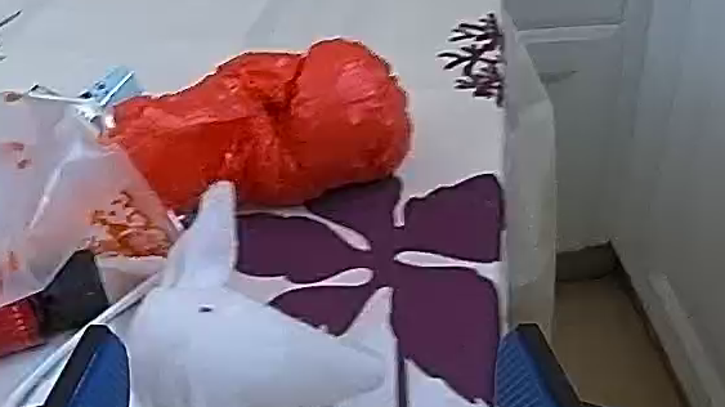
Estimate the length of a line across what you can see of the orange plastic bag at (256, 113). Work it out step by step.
Real size: about 4.7 cm
Opposite edges: (238, 57), (286, 205)
Size in pixels = sqrt((286 - 238)^2 + (205 - 57)^2) = 156 px
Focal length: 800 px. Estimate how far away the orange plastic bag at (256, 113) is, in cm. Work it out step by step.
Distance = focal length * real size / size in pixels = 800 * 4.7 / 156 = 24.1 cm
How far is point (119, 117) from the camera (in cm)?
22.5
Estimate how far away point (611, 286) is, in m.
0.962
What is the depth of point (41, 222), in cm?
18.5
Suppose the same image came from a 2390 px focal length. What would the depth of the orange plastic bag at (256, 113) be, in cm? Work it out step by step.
Distance = focal length * real size / size in pixels = 2390 * 4.7 / 156 = 72.0 cm
